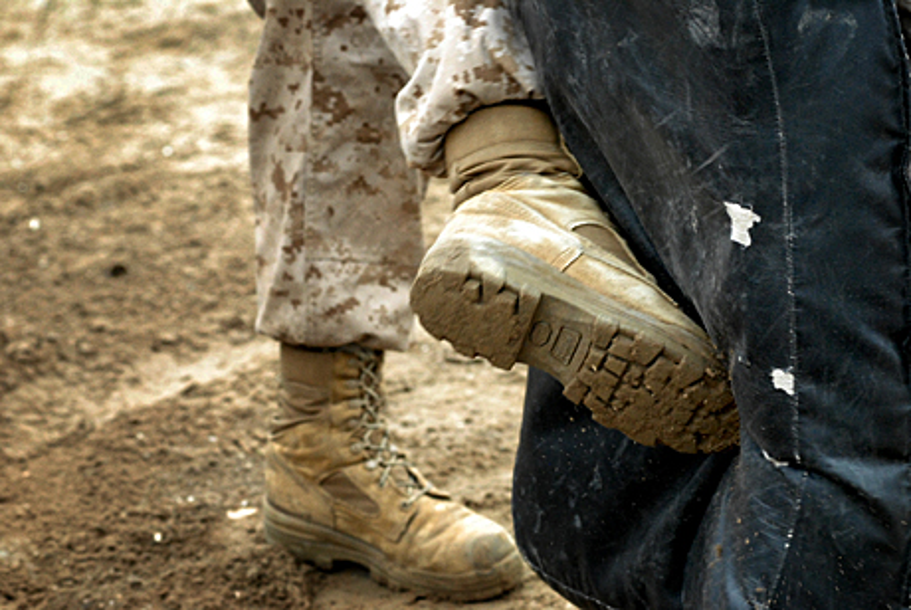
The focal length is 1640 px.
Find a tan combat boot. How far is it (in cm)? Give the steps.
Position in the image: (563, 292)
Opposite edges: (448, 137), (709, 450)
Apparent span = sqrt((709 - 448)**2 + (450 - 137)**2) = 408 px
True span ~ 32.3 cm
Distance = focal length * true span / apparent span = 1640 * 32.3 / 408 = 129.8 cm
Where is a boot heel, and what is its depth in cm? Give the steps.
Position in the image: (474, 305)
Opposite edges: (420, 270), (523, 341)
Apparent span = sqrt((523 - 420)**2 + (341 - 270)**2) = 125 px
True span ~ 9.9 cm
Distance = focal length * true span / apparent span = 1640 * 9.9 / 125 = 129.9 cm
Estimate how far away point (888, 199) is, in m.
1.157
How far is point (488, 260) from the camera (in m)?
1.288
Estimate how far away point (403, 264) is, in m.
1.802
